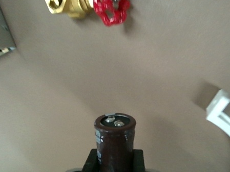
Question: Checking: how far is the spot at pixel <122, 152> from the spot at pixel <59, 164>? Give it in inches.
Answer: It's about 7.6 in.

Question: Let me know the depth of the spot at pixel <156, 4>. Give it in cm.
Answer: 19.3 cm from the camera.

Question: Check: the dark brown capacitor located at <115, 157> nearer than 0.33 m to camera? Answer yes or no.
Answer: yes

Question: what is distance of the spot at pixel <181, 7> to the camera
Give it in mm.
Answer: The depth is 186 mm.

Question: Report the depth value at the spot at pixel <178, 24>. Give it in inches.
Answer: It's roughly 7.5 in from the lens.

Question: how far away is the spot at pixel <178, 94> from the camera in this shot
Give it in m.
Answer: Its depth is about 0.204 m.

